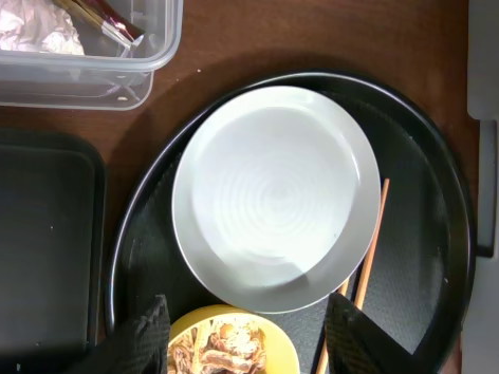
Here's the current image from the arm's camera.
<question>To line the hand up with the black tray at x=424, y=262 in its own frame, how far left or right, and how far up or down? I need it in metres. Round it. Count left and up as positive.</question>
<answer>[-0.19, -0.16]</answer>
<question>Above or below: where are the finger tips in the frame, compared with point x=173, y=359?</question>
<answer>above</answer>
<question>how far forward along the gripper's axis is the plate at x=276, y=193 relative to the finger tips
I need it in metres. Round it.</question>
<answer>0.20</answer>
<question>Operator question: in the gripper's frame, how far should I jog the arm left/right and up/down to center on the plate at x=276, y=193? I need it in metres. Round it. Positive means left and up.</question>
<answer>[-0.02, -0.06]</answer>
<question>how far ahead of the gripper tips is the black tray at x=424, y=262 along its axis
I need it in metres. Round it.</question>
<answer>0.22</answer>
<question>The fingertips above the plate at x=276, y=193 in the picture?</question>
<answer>no</answer>
